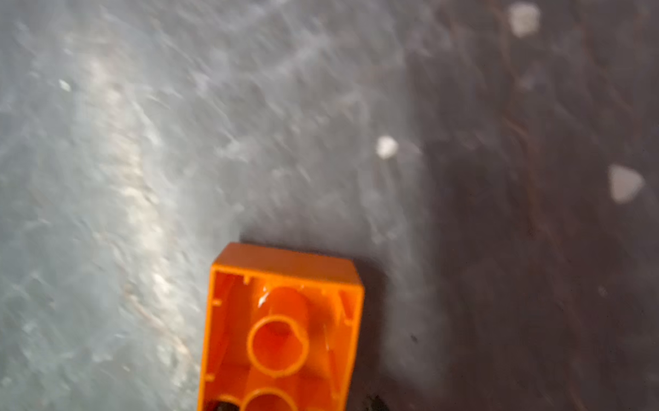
In camera coordinates, the surface at <358, 81> has a depth of 9 centimeters.
The depth of the surface at <560, 404> is 11 centimeters.
The surface at <134, 70> lies at a distance from the surface at <562, 130> of about 11 centimeters.
The vector from the surface at <358, 81> to the surface at <560, 404> has a length of 10 centimeters.
In the real scene, the surface at <270, 388> and the surface at <309, 386> are separated by 1 centimeter, point to point.
The surface at <562, 130> is at a depth of 10 centimeters.
The picture puts the surface at <309, 386> at a depth of 9 centimeters.
